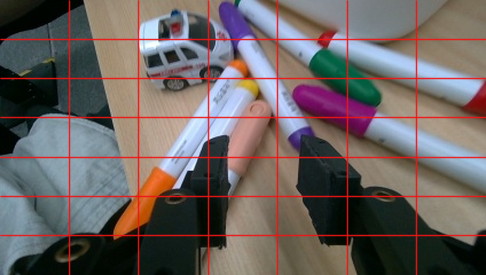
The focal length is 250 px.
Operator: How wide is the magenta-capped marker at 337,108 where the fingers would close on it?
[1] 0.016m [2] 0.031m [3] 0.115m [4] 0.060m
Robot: 1
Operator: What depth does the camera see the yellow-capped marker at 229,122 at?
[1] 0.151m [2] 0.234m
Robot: 1
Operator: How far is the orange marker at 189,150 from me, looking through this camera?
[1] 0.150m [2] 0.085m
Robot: 1
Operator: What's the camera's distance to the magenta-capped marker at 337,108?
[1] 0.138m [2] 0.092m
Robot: 1
